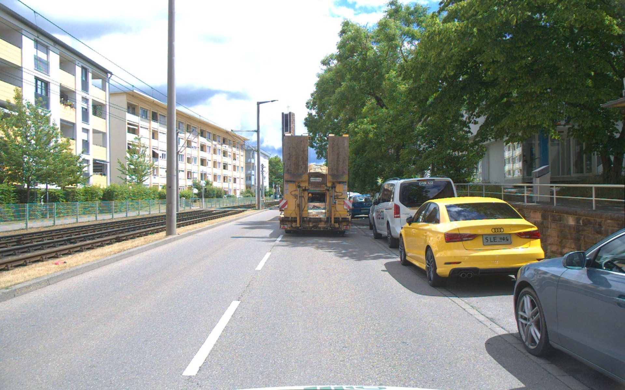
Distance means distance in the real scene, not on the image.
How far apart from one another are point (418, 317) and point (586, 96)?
12.2 m

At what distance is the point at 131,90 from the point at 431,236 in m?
67.6

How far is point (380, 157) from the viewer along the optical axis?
2611 cm

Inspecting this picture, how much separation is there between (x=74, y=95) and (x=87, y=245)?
3602cm

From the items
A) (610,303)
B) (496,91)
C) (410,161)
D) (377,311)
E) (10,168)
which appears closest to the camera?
(610,303)

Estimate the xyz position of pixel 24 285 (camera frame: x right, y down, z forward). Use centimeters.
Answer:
(-435, 133, 781)

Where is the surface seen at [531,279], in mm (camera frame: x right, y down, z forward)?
(2092, 821, 5155)

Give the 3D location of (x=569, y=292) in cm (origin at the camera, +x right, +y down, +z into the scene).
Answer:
(212, 81, 443)

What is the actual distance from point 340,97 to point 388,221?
9.70 meters

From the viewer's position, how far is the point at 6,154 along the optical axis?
31.6 metres

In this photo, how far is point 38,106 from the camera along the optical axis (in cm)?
3357

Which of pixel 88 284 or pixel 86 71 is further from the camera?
pixel 86 71

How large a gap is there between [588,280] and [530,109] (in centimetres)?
1456

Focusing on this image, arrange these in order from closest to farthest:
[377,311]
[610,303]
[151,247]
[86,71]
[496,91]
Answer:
1. [610,303]
2. [377,311]
3. [151,247]
4. [496,91]
5. [86,71]

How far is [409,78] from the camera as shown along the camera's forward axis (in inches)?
766

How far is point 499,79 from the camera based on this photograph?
16.5 metres

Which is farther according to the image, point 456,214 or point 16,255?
point 16,255

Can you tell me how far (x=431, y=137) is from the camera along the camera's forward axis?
874 inches

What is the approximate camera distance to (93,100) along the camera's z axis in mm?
51311

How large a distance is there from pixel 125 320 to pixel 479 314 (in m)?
4.42

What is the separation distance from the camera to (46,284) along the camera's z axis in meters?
8.37

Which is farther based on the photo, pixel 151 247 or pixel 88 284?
pixel 151 247

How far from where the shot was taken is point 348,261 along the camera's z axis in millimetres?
12098
